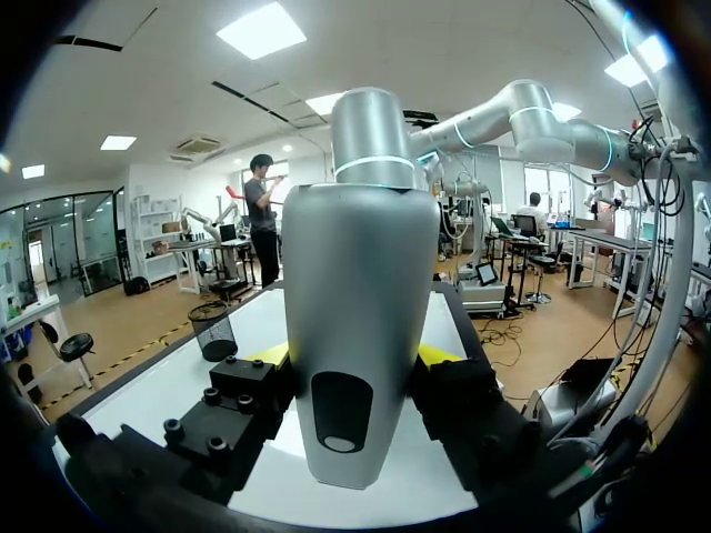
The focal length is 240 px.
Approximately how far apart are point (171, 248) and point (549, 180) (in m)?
8.02

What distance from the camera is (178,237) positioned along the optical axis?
4225 millimetres

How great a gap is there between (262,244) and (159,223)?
332.0cm

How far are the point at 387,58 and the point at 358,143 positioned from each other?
2.51 metres

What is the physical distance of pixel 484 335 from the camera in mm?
1642

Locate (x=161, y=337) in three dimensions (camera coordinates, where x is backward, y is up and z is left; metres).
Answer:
(-1.723, -0.812, 2.016)

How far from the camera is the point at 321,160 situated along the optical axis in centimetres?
528.1

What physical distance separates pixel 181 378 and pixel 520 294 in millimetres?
2564

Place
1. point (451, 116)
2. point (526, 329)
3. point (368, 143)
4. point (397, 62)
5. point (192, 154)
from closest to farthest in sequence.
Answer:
1. point (368, 143)
2. point (526, 329)
3. point (397, 62)
4. point (451, 116)
5. point (192, 154)

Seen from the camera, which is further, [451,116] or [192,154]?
[192,154]

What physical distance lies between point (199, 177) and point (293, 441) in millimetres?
6208

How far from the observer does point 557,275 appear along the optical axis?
2.70 metres

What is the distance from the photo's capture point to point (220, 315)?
14.95 inches

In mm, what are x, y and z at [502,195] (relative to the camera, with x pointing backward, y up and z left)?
(-4524, 1464, -3409)

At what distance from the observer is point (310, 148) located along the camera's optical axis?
4.81 m

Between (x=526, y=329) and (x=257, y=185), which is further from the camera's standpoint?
(x=257, y=185)

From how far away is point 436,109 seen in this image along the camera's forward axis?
10.139 ft

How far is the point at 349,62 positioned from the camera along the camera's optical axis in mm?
1847

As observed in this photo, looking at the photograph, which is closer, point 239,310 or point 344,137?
point 344,137

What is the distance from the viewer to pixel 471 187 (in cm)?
183.3

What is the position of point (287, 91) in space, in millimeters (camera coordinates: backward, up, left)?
(-2328, 2124, 861)

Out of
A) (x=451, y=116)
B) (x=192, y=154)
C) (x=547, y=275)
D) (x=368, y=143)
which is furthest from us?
(x=192, y=154)

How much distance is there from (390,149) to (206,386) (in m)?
0.45
